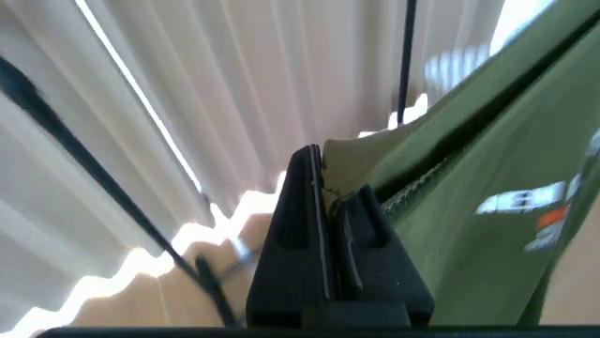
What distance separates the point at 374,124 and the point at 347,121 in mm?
140

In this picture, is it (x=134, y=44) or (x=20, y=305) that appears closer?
(x=134, y=44)

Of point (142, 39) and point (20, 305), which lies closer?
point (142, 39)

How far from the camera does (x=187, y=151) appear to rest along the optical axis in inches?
37.27

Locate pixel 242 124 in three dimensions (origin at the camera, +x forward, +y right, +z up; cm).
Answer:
(95.8, -16.9, 14.0)

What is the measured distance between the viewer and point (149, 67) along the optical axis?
2.488 feet

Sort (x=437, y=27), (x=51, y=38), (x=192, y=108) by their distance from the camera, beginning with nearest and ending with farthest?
1. (x=51, y=38)
2. (x=192, y=108)
3. (x=437, y=27)

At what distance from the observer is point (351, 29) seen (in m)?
0.934

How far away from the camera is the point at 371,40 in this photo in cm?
98.3

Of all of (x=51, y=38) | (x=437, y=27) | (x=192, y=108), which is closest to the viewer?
(x=51, y=38)

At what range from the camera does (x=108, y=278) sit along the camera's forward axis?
1.079m

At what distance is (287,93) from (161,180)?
479 mm

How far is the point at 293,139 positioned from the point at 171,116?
41.1 centimetres

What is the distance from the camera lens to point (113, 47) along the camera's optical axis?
70.0 centimetres

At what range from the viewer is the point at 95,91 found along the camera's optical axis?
0.725m

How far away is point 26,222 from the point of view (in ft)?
2.725

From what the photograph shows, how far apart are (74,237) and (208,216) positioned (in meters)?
0.410

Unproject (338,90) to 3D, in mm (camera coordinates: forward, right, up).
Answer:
(1052, 147, 270)

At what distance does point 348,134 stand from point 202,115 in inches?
22.88

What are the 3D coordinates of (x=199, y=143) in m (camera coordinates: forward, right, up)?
(0.934, -0.296, 0.079)

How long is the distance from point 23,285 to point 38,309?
0.150 meters

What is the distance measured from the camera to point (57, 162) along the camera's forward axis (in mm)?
781

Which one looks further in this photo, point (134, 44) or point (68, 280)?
point (68, 280)
